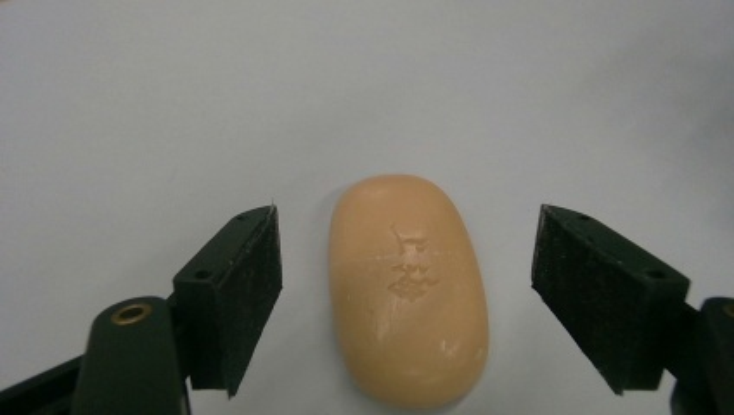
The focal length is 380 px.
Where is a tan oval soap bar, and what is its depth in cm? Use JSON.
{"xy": [409, 303], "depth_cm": 12.9}
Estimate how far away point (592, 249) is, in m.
0.08
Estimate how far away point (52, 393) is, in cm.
5.8
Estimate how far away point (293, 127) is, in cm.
20.1
